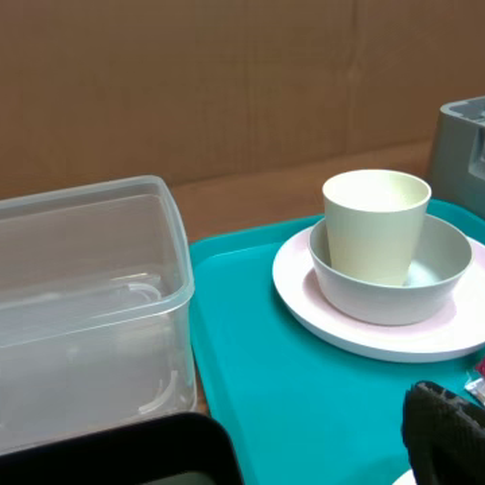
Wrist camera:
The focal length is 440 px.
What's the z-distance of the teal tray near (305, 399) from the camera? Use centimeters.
28.7cm, roughly.
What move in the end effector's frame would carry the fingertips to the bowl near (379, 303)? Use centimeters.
Shift 13.1cm to the right, 10.4cm down and 19.1cm forward.
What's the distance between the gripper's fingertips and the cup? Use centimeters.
The cup is 28.7cm away.
